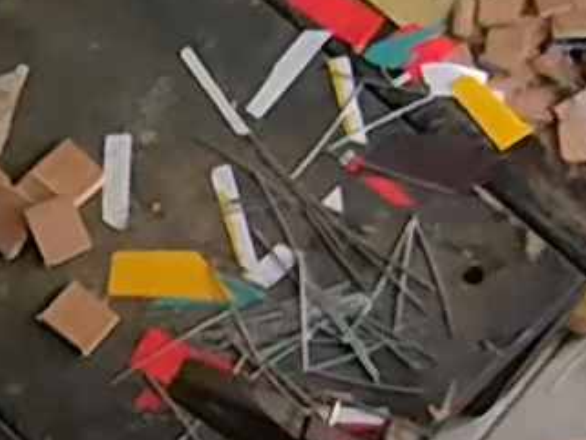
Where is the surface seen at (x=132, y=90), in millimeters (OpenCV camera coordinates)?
(-69, -55, 497)

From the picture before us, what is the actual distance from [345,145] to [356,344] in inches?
3.48

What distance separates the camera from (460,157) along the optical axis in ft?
1.600

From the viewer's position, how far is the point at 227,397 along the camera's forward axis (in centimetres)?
38.3

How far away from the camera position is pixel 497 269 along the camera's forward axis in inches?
18.33

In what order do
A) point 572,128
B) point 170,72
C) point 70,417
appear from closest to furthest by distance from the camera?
point 70,417, point 170,72, point 572,128

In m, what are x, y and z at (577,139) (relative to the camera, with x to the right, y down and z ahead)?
(0.170, -0.047, 0.716)

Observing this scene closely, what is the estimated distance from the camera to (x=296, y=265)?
1.523 ft

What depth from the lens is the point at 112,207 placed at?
1.545ft

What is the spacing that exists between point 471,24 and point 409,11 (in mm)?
53

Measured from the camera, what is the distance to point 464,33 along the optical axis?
737 mm

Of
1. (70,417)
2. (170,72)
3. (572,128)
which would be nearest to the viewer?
(70,417)

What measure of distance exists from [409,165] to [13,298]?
17.1 centimetres

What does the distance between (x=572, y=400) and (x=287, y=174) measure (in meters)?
0.284

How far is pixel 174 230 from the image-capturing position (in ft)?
1.538

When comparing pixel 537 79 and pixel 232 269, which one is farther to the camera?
pixel 537 79

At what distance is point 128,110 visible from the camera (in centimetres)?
49.2

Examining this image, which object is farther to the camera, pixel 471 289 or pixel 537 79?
pixel 537 79

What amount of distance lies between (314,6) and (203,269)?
0.132 m

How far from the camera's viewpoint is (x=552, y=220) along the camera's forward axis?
47.9 cm

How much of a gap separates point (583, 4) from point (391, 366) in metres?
0.363

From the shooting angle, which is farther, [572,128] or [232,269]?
[572,128]

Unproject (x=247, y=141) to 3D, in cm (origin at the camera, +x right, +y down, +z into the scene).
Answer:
(-1.9, -3.3, 48.8)
